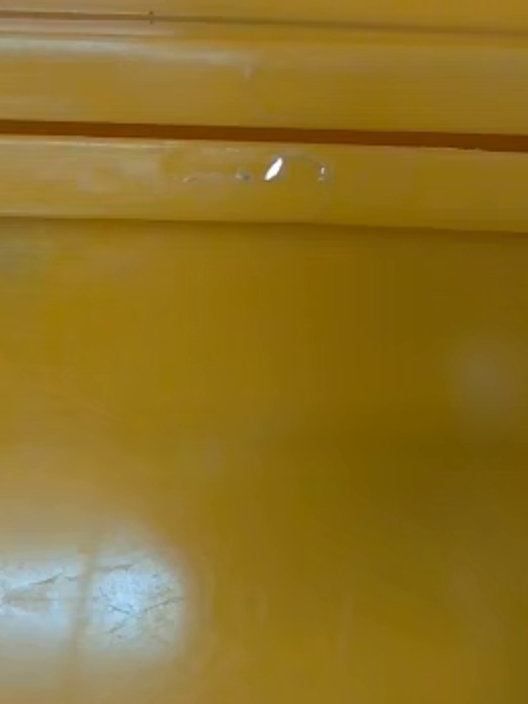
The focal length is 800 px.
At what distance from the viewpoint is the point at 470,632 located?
269 mm

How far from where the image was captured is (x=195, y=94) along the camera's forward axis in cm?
14.4

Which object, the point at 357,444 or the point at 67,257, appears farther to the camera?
the point at 357,444

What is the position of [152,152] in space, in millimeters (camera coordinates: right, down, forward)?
(-21, -37, 147)

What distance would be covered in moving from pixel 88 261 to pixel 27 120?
0.076 meters

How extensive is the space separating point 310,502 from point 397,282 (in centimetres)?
7.4

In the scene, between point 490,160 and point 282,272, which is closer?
point 490,160

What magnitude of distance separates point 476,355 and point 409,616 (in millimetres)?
94

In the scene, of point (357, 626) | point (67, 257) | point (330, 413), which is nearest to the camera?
point (67, 257)

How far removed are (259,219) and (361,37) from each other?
0.075m

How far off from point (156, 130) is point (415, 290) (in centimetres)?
10.3

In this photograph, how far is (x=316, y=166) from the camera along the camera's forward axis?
149 millimetres

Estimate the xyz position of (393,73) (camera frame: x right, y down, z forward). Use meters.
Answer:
(0.023, -0.050, 0.144)

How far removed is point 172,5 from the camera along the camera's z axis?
0.198 m

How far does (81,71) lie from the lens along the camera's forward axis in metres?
0.143

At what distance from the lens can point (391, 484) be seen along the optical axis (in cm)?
24.7

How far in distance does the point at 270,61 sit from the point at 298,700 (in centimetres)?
22.0

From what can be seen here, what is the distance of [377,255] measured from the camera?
0.222m

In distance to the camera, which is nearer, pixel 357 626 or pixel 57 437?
pixel 57 437

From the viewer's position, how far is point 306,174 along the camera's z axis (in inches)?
5.87

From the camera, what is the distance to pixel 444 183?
0.151 meters

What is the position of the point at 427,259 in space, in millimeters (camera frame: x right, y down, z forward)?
(45, -25, 222)

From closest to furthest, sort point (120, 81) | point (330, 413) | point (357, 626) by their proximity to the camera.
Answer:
point (120, 81)
point (330, 413)
point (357, 626)
